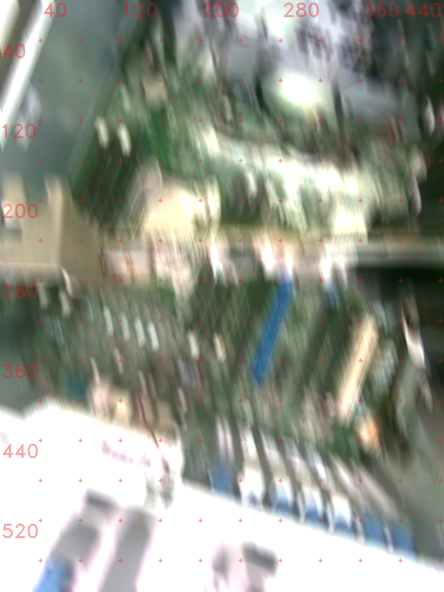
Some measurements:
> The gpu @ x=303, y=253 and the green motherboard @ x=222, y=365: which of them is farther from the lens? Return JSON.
{"answer": "green motherboard"}
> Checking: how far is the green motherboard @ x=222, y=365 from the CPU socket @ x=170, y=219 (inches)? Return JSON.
{"answer_in": 5.3}
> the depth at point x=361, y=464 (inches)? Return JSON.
{"answer_in": 16.1}
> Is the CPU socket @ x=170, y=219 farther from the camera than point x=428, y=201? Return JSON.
{"answer": true}
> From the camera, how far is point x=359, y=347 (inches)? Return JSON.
{"answer_in": 15.5}
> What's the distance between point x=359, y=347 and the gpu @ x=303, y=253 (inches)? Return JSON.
{"answer_in": 10.5}
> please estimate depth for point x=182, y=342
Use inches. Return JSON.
{"answer_in": 15.9}
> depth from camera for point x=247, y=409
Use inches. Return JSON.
{"answer_in": 16.0}
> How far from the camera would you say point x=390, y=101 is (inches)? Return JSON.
{"answer_in": 16.4}
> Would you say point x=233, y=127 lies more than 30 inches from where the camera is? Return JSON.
{"answer": false}
